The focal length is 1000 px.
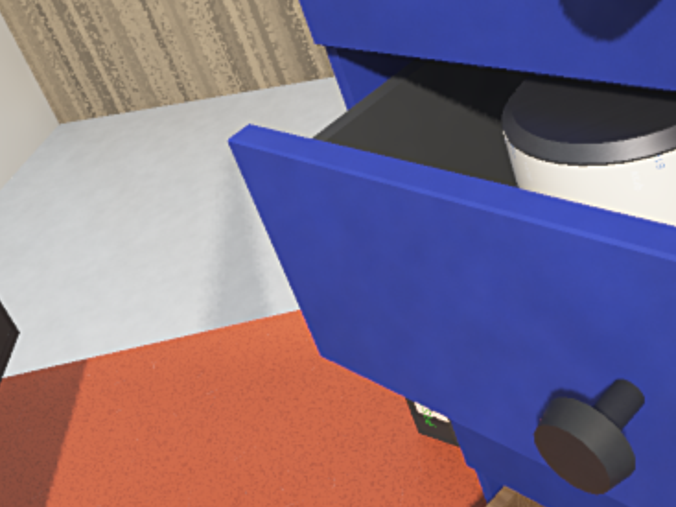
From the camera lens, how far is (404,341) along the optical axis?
1.198ft

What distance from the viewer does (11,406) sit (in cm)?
91.5

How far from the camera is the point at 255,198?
15.01 inches

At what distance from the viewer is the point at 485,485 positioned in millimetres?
546

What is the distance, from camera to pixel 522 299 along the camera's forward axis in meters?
0.295

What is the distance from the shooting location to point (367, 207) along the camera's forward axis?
326mm
